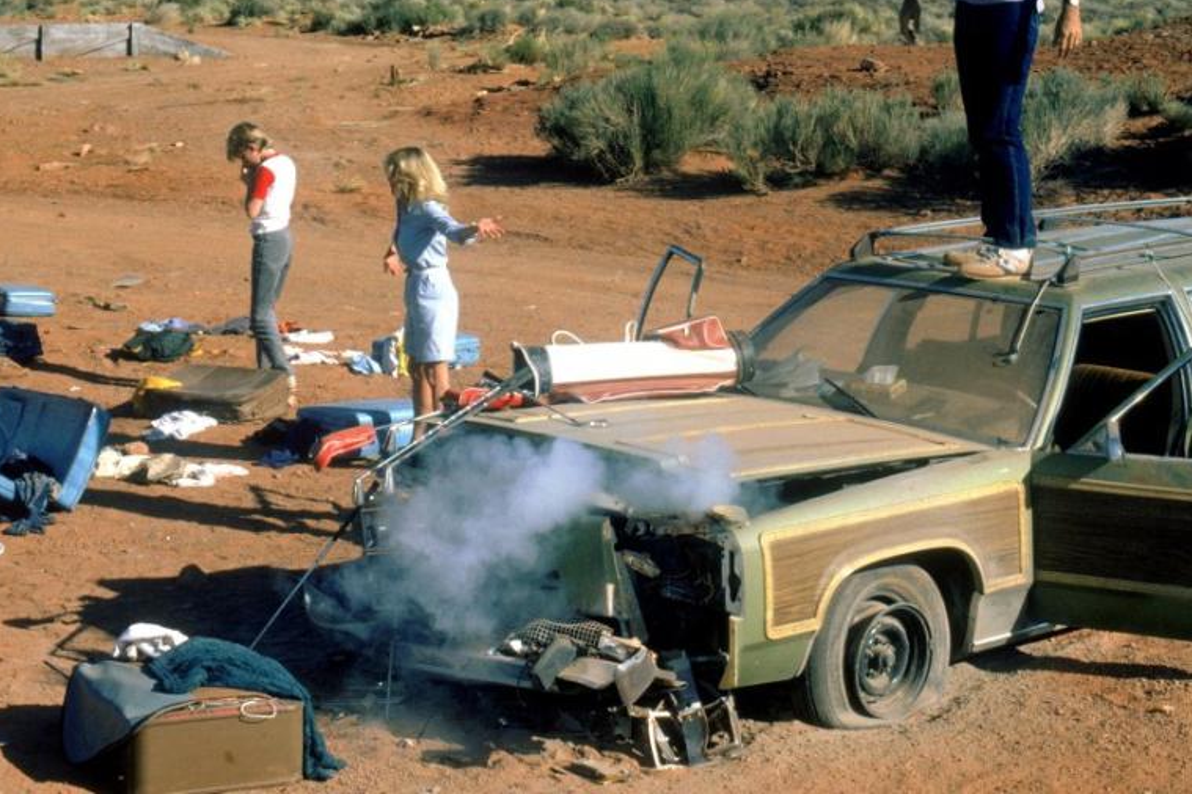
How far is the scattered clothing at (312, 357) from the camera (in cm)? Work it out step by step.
Edge pixels: (289, 356), (339, 359)
Physical span ~ 33.3 cm
Span in pixels = sqrt((339 - 289)**2 + (359 - 356)**2) = 50 px
Focal length ~ 1900 px
Distance from the camera = focal length * physical span / span in pixels = 1900 * 33.3 / 50 = 1265.4 cm
